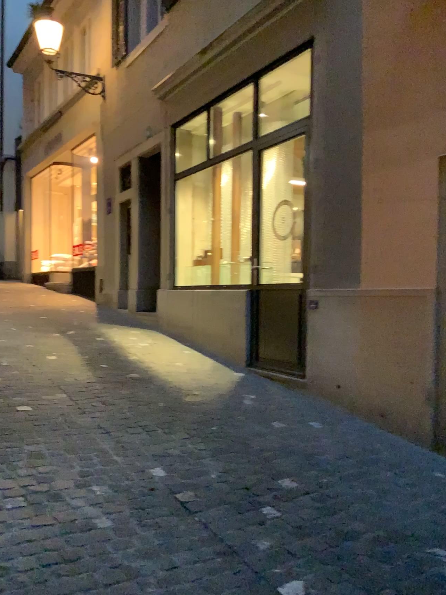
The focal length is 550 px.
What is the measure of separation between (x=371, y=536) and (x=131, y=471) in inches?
54.6

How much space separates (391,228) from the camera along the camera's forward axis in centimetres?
408

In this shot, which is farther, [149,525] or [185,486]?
[185,486]

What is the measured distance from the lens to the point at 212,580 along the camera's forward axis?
7.36 ft

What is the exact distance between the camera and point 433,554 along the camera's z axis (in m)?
2.51

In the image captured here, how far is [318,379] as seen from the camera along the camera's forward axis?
481 centimetres

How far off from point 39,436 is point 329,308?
2.50 m

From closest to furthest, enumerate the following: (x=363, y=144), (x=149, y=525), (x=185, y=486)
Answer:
(x=149, y=525), (x=185, y=486), (x=363, y=144)

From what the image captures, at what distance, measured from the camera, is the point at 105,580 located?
216 centimetres

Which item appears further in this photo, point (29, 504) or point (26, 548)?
point (29, 504)

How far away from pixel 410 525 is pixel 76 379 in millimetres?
3179

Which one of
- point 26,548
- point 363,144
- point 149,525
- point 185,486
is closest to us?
point 26,548

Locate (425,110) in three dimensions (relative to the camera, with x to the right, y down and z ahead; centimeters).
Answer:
(140, -128, 380)

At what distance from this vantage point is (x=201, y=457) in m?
3.47

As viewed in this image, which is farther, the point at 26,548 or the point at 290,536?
the point at 290,536

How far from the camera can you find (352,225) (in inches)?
175

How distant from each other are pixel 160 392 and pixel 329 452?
66.4 inches

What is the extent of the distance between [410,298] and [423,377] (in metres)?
0.56

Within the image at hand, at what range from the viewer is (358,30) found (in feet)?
14.6

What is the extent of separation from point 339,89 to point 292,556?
12.0ft

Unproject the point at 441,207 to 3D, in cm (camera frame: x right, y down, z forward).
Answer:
(145, -60, 365)

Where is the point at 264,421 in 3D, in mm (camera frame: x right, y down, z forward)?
(312, 936, 4161)

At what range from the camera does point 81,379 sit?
4.97 meters
